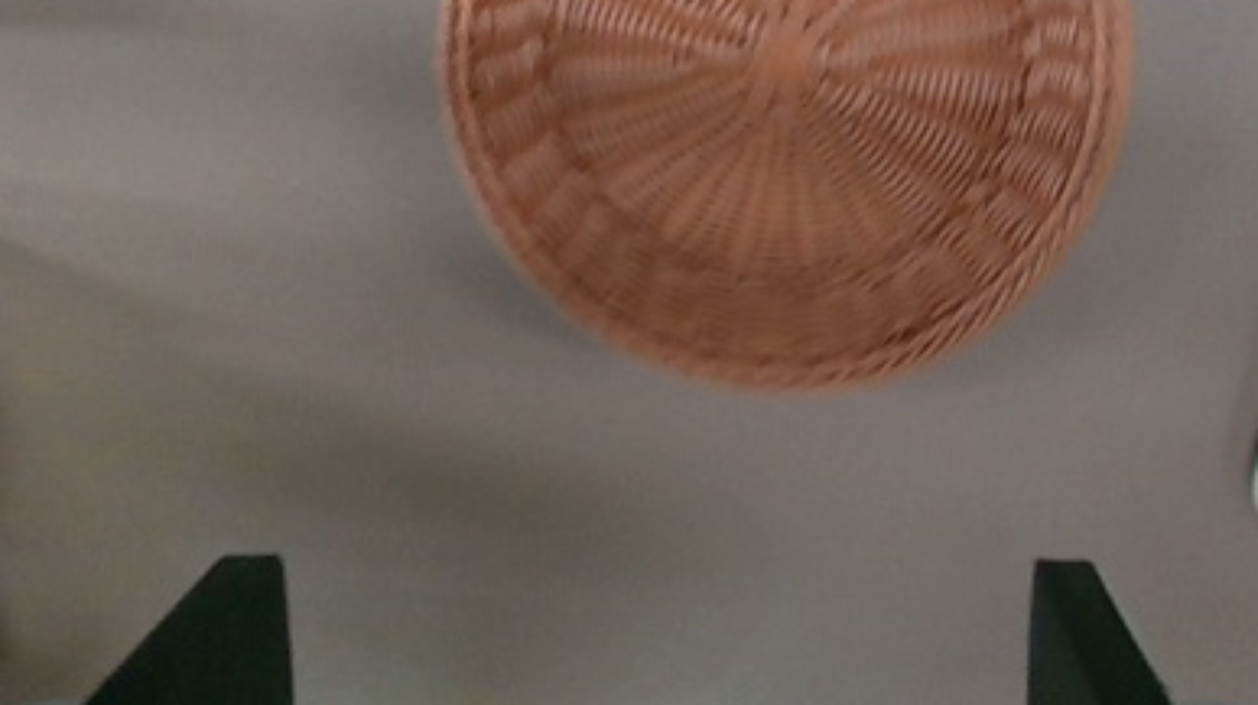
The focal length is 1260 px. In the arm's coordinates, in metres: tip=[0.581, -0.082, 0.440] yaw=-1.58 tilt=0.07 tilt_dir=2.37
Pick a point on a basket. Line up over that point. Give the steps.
Basket: at (788, 47)
Where the gripper would land: (772, 92)
Offset right in the picture ≈ 0.008 m
Offset up in the picture ≈ 0.021 m
Picture right, in the arm's axes = (cos(yaw), sin(yaw)) = (cos(-1.58), sin(-1.58)) = (-0.009, -1.000)
Picture up, in the arm's axes = (-sin(yaw), cos(yaw)) = (1.000, -0.009)
Move = offset right * picture right + offset up * picture up = 0.008 * (-0.009, -1.000) + 0.021 * (1.000, -0.009) = (0.021, -0.008) m
Target = tip + move = (0.581, -0.082) + (0.021, -0.008) = (0.602, -0.090) m
Length of the move = sqrt(0.021^2 + (-0.008)^2) = 0.022 m
Lined up already (within 0.02 m)? 0.022 >= 0.02, so no
